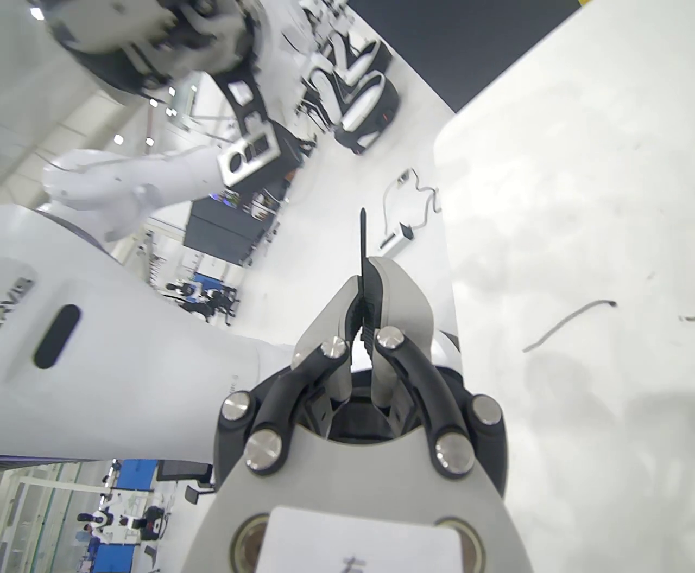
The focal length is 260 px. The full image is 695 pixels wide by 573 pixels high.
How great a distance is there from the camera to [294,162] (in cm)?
22.4

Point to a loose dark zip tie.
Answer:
[567, 320]

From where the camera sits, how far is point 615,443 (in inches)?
7.54

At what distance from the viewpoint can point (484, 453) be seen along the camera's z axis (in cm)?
6.2

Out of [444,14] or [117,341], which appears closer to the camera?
[117,341]

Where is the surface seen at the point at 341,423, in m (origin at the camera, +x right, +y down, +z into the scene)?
(-0.056, 0.499, 0.843)

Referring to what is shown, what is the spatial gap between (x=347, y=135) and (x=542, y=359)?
2.883 m

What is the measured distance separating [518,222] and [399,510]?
36.0 cm

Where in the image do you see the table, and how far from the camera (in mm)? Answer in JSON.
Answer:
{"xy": [569, 190], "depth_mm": 294}

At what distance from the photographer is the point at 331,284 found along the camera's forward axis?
215.8cm

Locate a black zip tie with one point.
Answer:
(362, 234)

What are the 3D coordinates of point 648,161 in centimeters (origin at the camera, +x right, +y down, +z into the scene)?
(28.4, -10.9, 23.9)

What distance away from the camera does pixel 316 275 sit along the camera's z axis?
246.3 centimetres

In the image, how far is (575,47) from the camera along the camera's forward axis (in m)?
0.348

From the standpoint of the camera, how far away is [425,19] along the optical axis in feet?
3.734

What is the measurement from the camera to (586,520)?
0.604 ft

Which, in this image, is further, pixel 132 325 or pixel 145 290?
pixel 145 290

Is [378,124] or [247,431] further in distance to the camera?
[378,124]

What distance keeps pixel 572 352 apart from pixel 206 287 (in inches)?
191.39

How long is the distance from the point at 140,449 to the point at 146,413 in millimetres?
57
